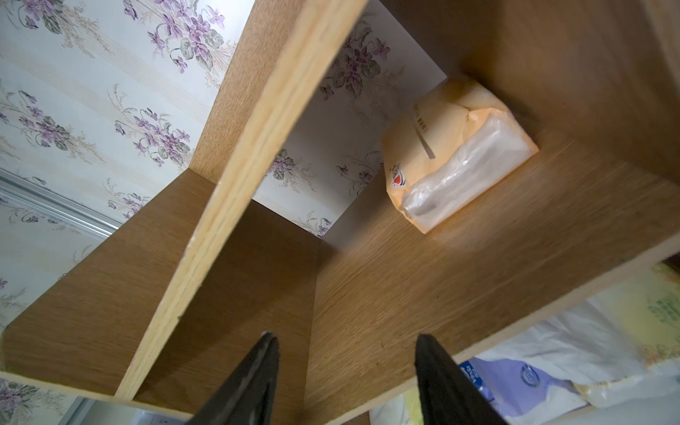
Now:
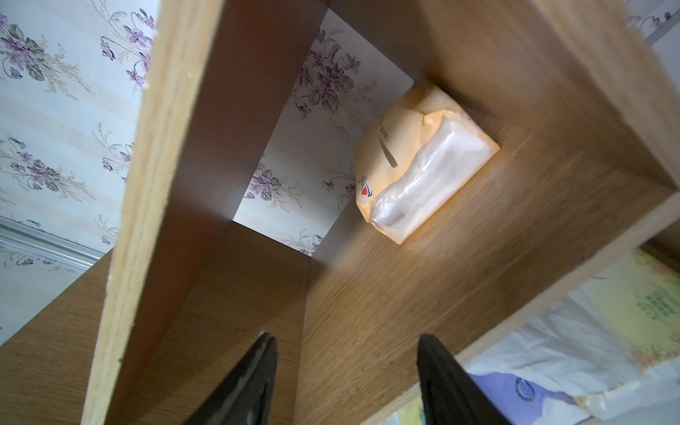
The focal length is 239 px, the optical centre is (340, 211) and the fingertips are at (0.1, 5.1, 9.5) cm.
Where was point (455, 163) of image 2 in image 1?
[494, 160]
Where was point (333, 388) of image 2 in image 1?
[349, 362]
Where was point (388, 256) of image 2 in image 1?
[410, 244]
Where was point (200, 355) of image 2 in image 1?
[221, 323]
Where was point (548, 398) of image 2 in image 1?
[553, 385]
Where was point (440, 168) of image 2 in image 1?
[479, 164]
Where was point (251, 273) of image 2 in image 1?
[267, 249]
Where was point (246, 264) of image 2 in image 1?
[262, 240]
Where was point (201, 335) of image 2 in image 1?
[221, 304]
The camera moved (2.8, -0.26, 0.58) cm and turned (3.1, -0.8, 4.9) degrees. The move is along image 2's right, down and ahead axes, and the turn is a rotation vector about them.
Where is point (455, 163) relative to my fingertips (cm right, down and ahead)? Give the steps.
Same point in image 1: (494, 160)
Lens distortion: small
Without the rotation = (494, 160) rotated by (-3.1, 0.8, -4.9) degrees = (493, 160)
Parallax in x = 493 - 455 = 38 px
Pixels from centre = 493 - 340 = 153 px
Depth = (focal length * move right - pixels from centre * move ahead) / parallax = (239 * 2.8 - 153 * 0.58) / 38 = (669.2 - 88.74) / 38 = 580.46 / 38 = 15.3 cm
Right of the camera ~ 7.4 cm
Down from the camera ~ -2.9 cm
Offset = (right, down, depth) - fingertips = (7.4, -2.9, 15.3) - (0.1, 5.1, 9.5) = (7.3, -8.0, 5.8) cm
Would closing now pinch that exact spot? no
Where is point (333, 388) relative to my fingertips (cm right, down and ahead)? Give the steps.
Same point in image 1: (349, 362)
Lens distortion: small
Without the rotation = (349, 362) rotated by (-3.1, 0.8, -4.9) degrees = (367, 379)
Parallax in x = 367 - 333 = 34 px
Pixels from centre = 367 - 340 = 27 px
Depth = (focal length * move right - pixels from centre * move ahead) / parallax = (239 * 2.8 - 27 * 0.58) / 34 = (669.2 - 15.66) / 34 = 653.54 / 34 = 19.2 cm
Right of the camera ~ -0.6 cm
Down from the camera ~ 13.3 cm
Offset = (right, down, depth) - fingertips = (-0.6, 13.3, 19.2) - (0.1, 5.1, 9.5) = (-0.7, 8.2, 9.7) cm
Would closing now pinch that exact spot? no
